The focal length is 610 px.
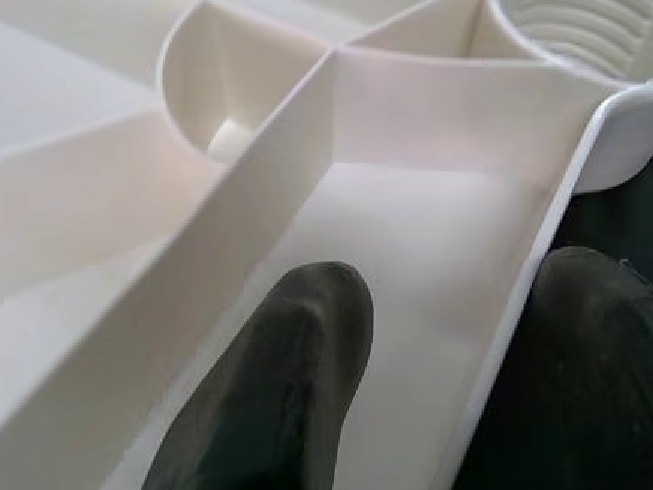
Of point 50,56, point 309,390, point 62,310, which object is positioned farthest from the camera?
point 50,56

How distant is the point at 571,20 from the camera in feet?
0.516

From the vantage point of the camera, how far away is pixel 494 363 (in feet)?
0.303

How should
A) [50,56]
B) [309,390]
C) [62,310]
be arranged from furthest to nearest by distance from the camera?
[50,56] → [62,310] → [309,390]

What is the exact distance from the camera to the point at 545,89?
126 millimetres

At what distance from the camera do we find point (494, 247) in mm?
134

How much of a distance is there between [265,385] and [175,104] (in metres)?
0.101

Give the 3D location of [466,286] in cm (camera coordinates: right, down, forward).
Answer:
(3.1, 0.9, 13.0)

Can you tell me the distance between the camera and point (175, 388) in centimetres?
11.8

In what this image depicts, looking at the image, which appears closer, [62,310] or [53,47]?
[62,310]

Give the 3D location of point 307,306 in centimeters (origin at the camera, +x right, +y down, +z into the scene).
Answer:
(-0.2, 0.8, 7.6)

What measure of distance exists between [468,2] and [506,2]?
0.53 inches

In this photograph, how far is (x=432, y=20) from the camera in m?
0.151

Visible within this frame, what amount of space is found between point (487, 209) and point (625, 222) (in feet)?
0.133

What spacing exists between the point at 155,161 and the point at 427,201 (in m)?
0.064

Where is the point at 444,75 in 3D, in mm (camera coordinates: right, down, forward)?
(26, -38, 133)

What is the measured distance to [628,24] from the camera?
0.489 feet

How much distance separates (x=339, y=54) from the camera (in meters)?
0.142

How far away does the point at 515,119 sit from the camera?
5.26 inches

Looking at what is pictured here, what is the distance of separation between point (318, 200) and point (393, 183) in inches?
0.76

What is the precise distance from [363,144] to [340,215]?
0.78 inches

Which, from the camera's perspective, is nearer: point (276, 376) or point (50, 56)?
point (276, 376)

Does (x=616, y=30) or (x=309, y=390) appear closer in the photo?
(x=309, y=390)
